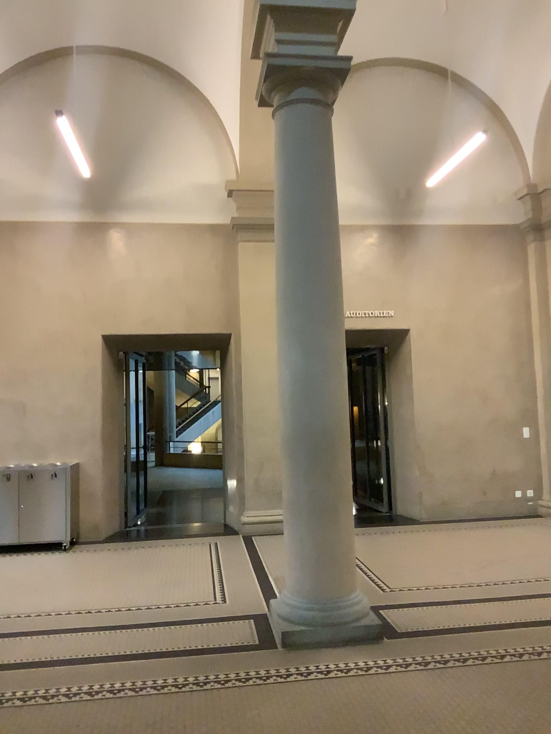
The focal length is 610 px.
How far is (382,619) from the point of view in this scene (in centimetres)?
448

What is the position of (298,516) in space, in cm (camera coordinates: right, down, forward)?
(18, 114, 442)

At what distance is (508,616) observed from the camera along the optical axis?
4.45 meters

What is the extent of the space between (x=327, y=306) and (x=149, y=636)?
2647mm

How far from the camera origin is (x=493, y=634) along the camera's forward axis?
416 cm

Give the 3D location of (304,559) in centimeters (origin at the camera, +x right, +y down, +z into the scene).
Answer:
(21, 143, 436)

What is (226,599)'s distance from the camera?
4992 mm

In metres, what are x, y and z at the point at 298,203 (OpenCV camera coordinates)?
(0.18, -1.17, 4.57)

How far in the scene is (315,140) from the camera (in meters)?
4.64

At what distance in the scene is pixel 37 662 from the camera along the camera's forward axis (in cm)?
381

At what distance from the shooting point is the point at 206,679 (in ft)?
11.8

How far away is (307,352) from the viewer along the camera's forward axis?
445cm

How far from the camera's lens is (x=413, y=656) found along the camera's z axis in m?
3.80

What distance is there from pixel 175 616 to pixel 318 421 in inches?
73.0
